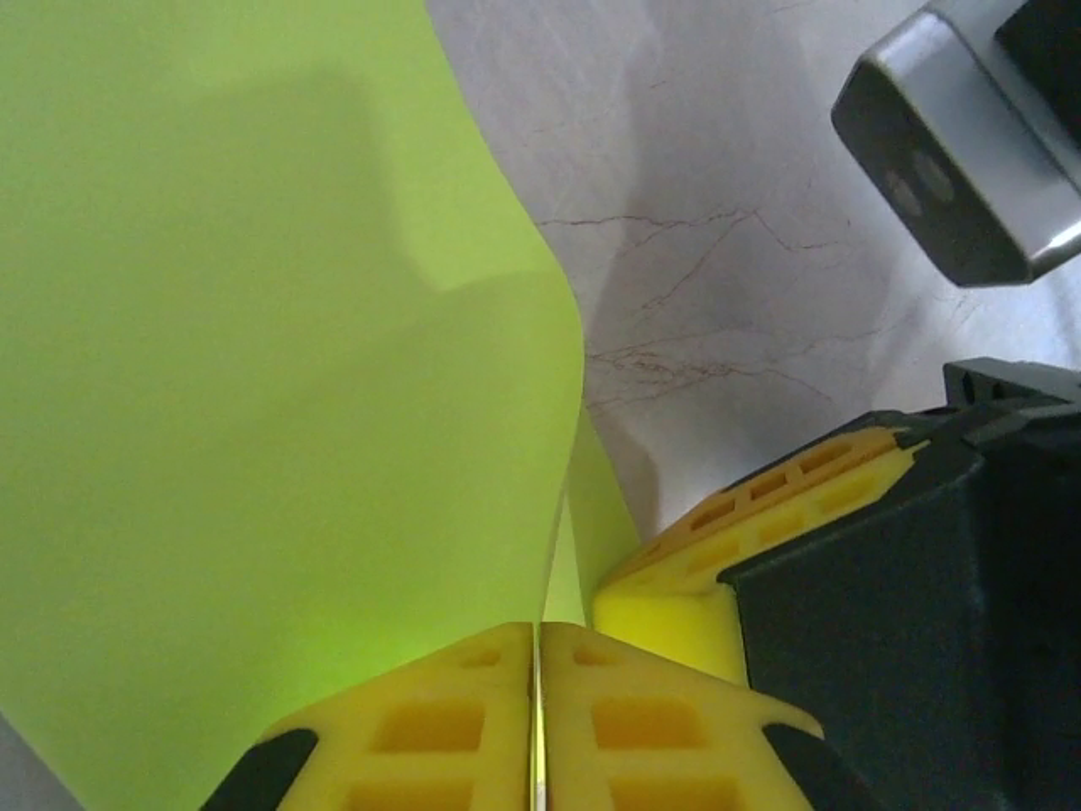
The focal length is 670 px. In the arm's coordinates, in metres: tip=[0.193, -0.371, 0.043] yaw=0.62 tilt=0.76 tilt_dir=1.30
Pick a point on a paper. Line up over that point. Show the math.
Paper: at (291, 333)
Going straight down, the gripper lands at: (447, 614)
Offset right in the picture ≈ -0.026 m
Offset up in the picture ≈ 0.047 m
Picture right, in the arm's axes = (cos(yaw), sin(yaw)) = (cos(0.62), sin(0.62)) = (0.814, 0.581)
Picture up, in the arm's axes = (-sin(yaw), cos(yaw)) = (-0.581, 0.814)
Move = offset right × picture right + offset up × picture up = -0.026 × (0.814, 0.581) + 0.047 × (-0.581, 0.814) = (-0.048, 0.023) m
Target = tip + move = (0.193, -0.371) + (-0.048, 0.023) = (0.145, -0.348) m
Length of the move = √((-0.048)² + 0.023²) = 0.053 m
Lined up before the move (within 0.02 m)? 0.053 ≥ 0.02, so no
